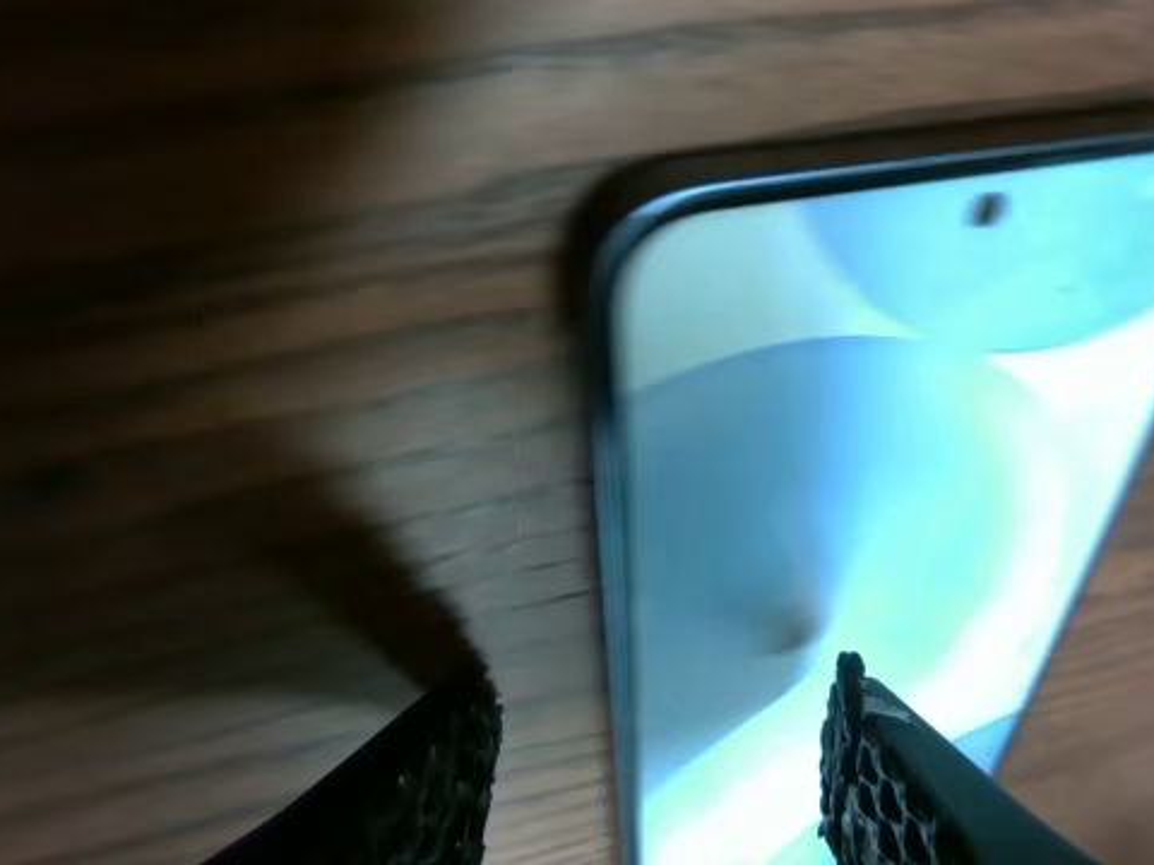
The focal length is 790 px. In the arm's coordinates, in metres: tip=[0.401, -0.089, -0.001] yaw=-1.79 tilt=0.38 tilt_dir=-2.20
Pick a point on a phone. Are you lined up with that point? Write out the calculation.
Phone: at (897, 308)
Spot straight below the gripper: (651, 689)
Gap right in the image ≈ 0.026 m
Gap up in the image ≈ 0.048 m
Image right, in the arm's axes = (cos(yaw), sin(yaw)) = (cos(-1.79), sin(-1.79)) = (-0.217, -0.976)
Image up, in the arm's axes = (-sin(yaw), cos(yaw)) = (0.976, -0.217)
Move = gap right * image right + gap up * image up = 0.026 * (-0.217, -0.976) + 0.048 * (0.976, -0.217) = (0.041, -0.036) m
New position = tip + move = (0.401, -0.089) + (0.041, -0.036) = (0.442, -0.125) m
Length of the move = sqrt(0.041^2 + (-0.036)^2) = 0.055 m
Lined up (within 0.02 m)? 0.055 >= 0.02, so no
